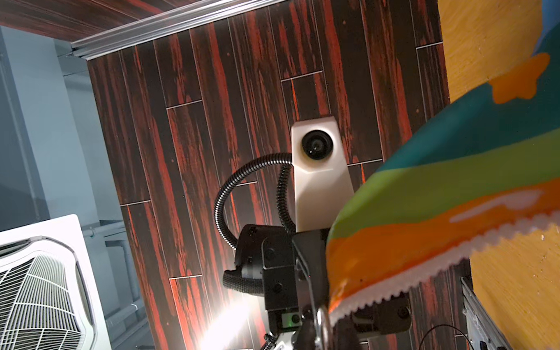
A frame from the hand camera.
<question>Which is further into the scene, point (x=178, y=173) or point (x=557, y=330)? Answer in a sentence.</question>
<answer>Point (x=178, y=173) is further away.</answer>
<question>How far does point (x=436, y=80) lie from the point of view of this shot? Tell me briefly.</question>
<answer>About 60.3cm from the camera.</answer>
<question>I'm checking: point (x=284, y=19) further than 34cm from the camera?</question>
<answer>Yes.</answer>
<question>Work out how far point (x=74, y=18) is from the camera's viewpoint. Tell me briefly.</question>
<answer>Roughly 74.0cm.</answer>
